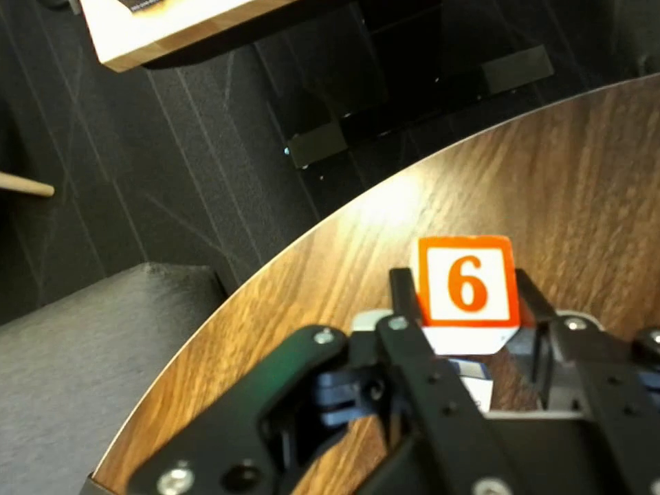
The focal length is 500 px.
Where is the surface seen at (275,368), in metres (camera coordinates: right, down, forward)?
(-0.012, 0.026, 0.108)

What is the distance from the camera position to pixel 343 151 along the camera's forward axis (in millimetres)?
1186

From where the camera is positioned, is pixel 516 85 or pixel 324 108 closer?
pixel 516 85

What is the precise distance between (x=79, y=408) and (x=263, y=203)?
24.40 inches

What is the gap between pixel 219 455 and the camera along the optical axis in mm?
85

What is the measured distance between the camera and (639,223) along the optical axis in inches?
7.94

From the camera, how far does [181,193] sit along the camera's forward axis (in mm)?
1376

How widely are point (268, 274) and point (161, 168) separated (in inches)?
49.13

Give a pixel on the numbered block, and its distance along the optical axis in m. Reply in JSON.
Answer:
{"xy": [470, 284], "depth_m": 0.146}

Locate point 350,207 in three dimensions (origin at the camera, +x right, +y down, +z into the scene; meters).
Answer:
(0.009, -0.018, 0.228)

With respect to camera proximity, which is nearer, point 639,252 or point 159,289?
point 639,252

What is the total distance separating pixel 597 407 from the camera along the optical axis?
0.086m

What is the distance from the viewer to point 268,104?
1.326 metres

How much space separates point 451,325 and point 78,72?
157.5 cm

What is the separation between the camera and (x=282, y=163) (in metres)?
1.316

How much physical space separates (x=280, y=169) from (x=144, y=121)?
1.326 feet

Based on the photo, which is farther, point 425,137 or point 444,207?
point 425,137

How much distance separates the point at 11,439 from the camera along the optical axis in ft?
3.250
